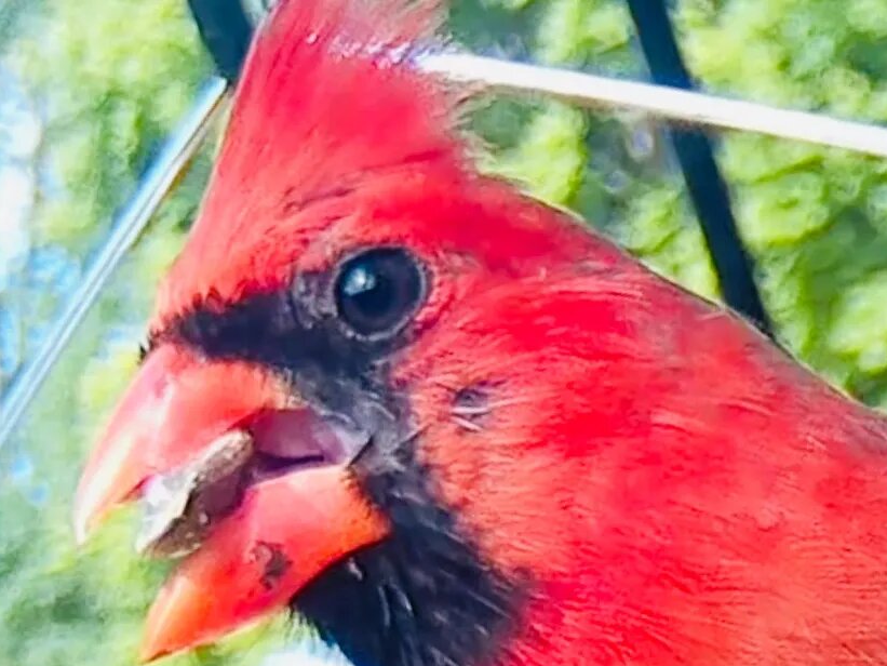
From where the picture was taken, the seed in beak is about 20 cm away.
The real-world length of the seed in beak comes to approximately 1 cm.
